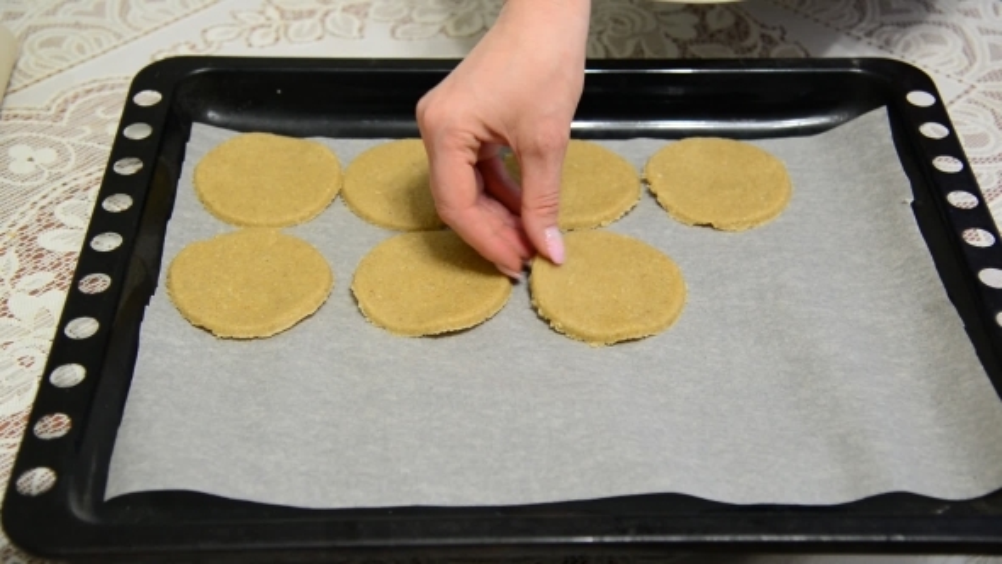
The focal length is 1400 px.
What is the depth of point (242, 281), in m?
0.673
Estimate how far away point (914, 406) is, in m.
0.630
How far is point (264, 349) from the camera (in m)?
0.652
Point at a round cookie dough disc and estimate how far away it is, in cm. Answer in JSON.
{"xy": [248, 282], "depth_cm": 67.3}
